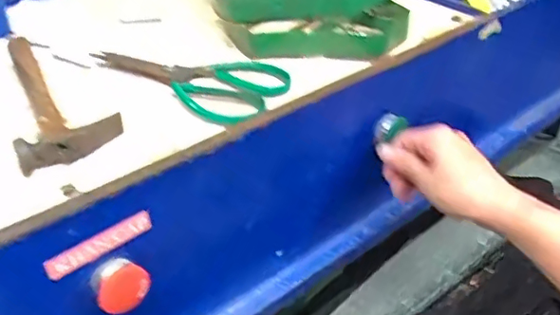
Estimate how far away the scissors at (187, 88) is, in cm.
56.1
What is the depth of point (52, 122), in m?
0.52
